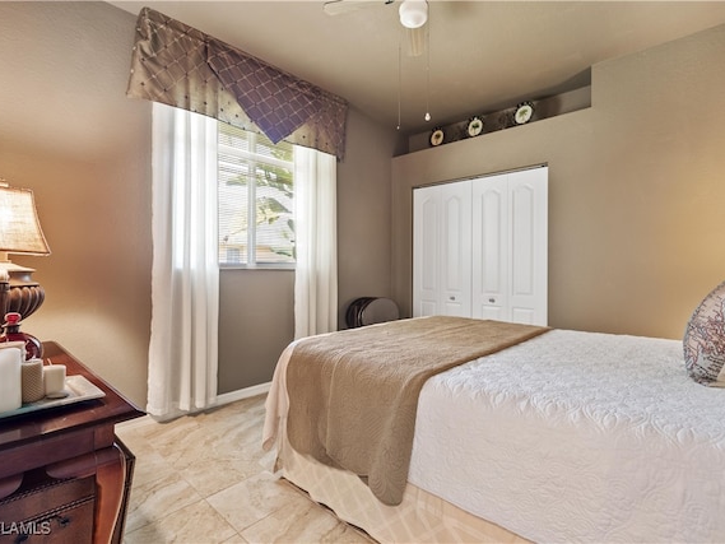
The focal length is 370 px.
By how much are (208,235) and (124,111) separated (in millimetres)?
948

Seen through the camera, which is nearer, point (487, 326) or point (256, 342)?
point (487, 326)

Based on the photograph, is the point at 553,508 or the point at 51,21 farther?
the point at 51,21

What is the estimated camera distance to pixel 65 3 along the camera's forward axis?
2.25 metres

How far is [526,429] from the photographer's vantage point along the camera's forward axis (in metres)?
1.06

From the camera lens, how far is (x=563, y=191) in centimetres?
322

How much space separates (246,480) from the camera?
1.89 meters

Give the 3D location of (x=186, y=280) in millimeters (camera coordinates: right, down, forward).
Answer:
(-1266, 65, 2666)

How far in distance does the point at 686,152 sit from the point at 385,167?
2.78 metres

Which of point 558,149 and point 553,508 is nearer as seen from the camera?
point 553,508

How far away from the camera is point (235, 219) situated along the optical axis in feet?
10.1

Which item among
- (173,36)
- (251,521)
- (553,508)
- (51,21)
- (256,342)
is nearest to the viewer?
(553,508)

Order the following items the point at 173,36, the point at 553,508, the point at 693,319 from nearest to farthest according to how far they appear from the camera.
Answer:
the point at 553,508, the point at 693,319, the point at 173,36

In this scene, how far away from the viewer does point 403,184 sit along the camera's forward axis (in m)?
4.40

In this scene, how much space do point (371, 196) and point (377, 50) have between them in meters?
1.59

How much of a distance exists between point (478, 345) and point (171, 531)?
5.09ft

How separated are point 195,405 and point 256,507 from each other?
51.0 inches

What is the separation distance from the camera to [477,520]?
1.16 meters

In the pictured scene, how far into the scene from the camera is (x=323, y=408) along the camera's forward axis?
62.9 inches

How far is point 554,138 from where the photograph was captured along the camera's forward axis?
3270mm

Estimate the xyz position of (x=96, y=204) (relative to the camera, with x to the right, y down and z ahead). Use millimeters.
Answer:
(-1683, -427, 2351)

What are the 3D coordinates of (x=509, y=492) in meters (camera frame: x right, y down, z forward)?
(0.44, 0.65, 1.07)

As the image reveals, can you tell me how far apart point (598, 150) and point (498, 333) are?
203cm
